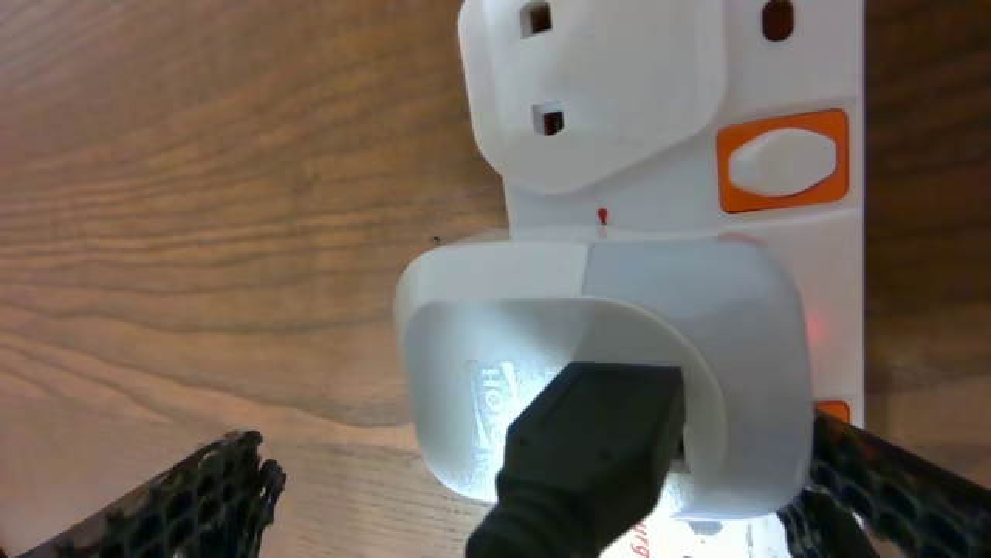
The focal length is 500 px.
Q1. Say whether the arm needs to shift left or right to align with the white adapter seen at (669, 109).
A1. right

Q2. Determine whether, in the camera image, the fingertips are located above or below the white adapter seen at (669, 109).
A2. below

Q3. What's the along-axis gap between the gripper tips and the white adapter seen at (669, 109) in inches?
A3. 0.7

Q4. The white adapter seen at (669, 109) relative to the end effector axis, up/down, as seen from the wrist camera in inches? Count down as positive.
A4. -2.4

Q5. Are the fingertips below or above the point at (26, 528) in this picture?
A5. above

